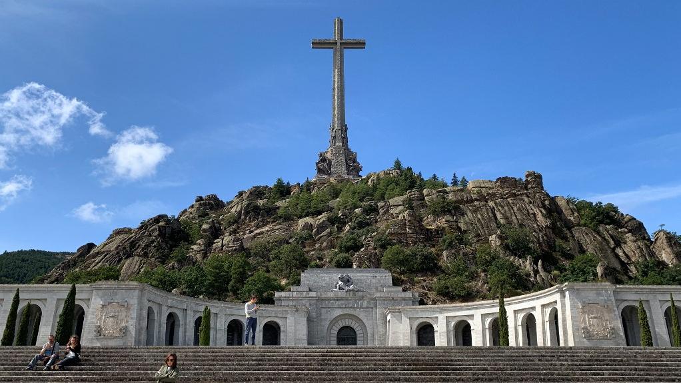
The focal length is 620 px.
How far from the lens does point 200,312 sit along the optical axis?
42719 mm

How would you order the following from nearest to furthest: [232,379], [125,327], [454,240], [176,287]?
[232,379] → [125,327] → [176,287] → [454,240]

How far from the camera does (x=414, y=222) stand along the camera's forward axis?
7950 centimetres

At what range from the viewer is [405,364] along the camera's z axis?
23.3m

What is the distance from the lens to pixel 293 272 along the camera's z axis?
6744 centimetres

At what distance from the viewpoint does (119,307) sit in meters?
34.9

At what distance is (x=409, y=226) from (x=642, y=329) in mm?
46138

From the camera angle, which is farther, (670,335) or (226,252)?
(226,252)

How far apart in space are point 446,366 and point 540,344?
16.9 m

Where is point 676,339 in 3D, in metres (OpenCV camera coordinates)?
(17.71, 7.81, 32.59)

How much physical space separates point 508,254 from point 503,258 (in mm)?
2941

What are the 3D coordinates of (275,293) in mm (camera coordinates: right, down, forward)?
(-5330, 8364, 50656)

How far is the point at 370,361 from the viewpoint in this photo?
928 inches

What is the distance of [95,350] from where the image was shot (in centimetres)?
2498

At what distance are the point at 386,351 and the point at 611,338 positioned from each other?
15.5m

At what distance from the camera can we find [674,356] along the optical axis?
24891 mm

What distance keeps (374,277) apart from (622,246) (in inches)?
1599

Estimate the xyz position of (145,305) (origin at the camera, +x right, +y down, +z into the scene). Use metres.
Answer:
(-11.37, 6.65, 36.03)

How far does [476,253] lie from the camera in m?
72.5

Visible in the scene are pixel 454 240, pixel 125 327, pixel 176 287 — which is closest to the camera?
pixel 125 327

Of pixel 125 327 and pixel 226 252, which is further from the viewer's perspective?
pixel 226 252

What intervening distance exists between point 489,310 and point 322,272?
48.8 feet
